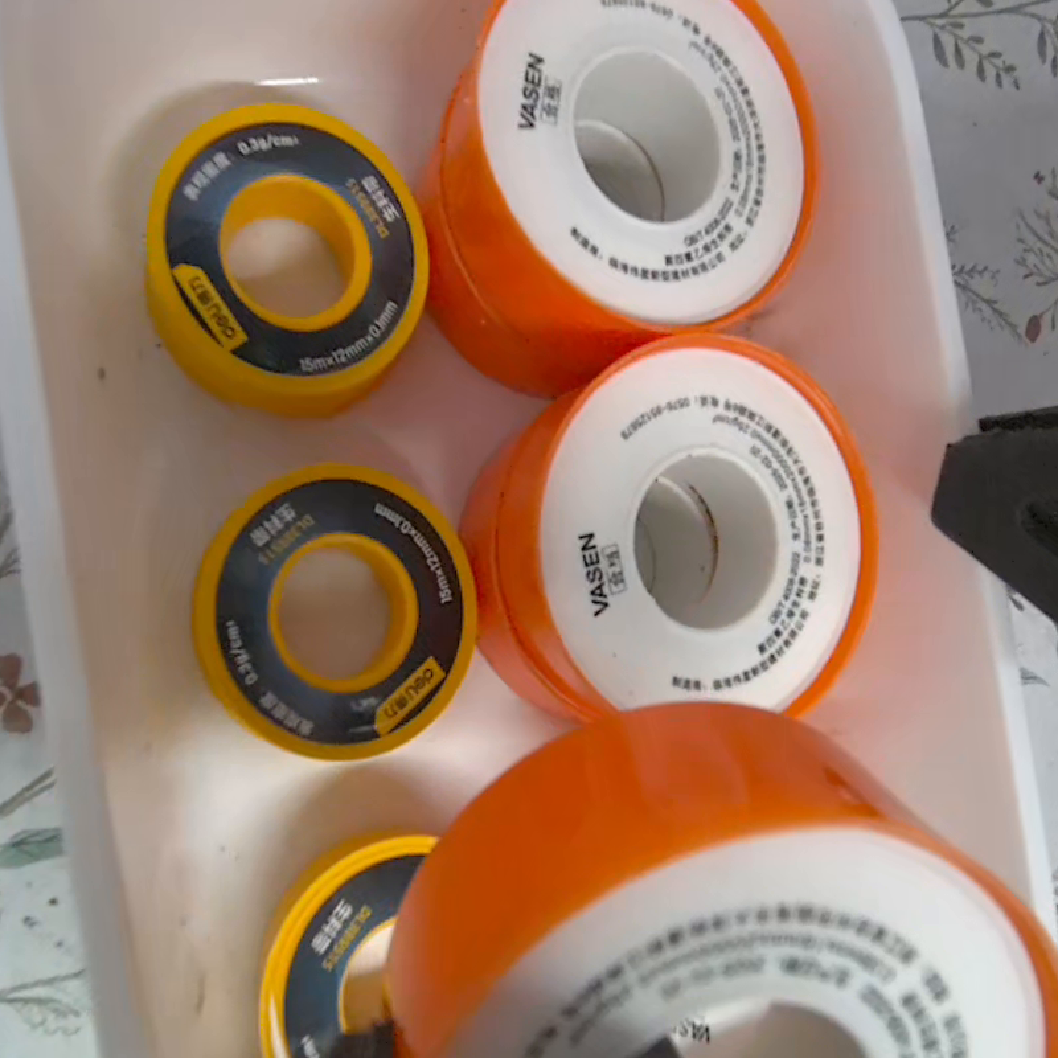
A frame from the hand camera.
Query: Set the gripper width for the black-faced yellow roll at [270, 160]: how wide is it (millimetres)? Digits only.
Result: 53
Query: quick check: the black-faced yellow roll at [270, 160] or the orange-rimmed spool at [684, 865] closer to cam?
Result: orange-rimmed spool
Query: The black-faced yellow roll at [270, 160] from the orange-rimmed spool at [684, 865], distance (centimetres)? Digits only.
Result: 15.6
